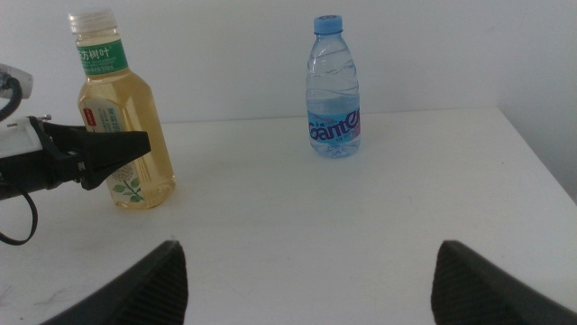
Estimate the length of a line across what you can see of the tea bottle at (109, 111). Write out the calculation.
True size ~ 7.0 cm
Endpoints: (83, 121), (152, 96)
Size in pixels = sqrt((152 - 83)**2 + (121 - 96)**2) = 73 px
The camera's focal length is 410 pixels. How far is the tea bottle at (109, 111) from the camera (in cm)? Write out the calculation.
Distance = focal length * true size / size in pixels = 410 * 7.0 / 73 = 39.3 cm
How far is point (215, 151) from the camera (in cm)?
56.0
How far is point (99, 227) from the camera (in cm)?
43.1
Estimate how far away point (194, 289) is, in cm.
34.2
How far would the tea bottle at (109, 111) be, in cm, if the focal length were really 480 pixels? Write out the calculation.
Distance = focal length * true size / size in pixels = 480 * 7.0 / 73 = 46.0 cm
